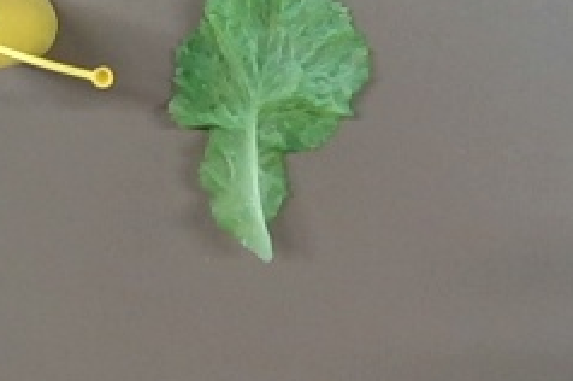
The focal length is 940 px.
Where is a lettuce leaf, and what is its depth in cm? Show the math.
Location: (268, 83)
Endpoints: (176, 60), (323, 142)
Apparent size = √((323 - 176)² + (142 - 60)²) = 168 px
Real size ≈ 10.5 cm
Depth = focal length × real size / apparent size = 940 × 10.5 / 168 = 58.8 cm
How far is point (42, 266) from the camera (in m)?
0.613
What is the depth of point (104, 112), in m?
0.591
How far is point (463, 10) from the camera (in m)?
0.574
